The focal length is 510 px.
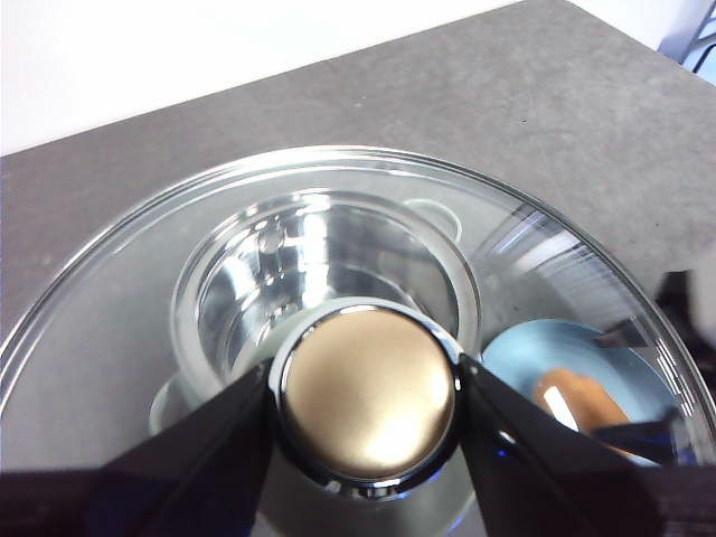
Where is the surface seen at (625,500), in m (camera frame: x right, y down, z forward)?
(0.032, 0.029, 0.063)

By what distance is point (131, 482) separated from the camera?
0.068 metres

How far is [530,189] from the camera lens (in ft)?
2.250

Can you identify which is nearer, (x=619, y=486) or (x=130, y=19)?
(x=619, y=486)

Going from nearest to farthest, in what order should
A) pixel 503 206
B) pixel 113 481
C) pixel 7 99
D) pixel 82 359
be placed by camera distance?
pixel 113 481
pixel 503 206
pixel 82 359
pixel 7 99

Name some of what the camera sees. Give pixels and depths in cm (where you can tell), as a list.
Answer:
- steamer (324, 270)
- plate (526, 354): 52.2 cm
- glass lid (133, 302)

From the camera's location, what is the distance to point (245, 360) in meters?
0.191

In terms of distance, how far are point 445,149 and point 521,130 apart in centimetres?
13.0

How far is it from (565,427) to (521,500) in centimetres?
1.6

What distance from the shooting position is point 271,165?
0.194m

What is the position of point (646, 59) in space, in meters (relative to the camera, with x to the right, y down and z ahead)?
(0.499, -0.374, 0.911)

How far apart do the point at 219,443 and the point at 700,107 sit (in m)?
0.972

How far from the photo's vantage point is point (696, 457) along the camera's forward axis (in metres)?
0.153

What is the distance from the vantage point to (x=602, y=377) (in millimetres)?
511

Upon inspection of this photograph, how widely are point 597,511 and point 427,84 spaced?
2.723 ft

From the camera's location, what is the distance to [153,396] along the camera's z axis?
0.486m

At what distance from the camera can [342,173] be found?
0.660ft

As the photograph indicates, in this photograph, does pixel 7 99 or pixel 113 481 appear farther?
pixel 7 99
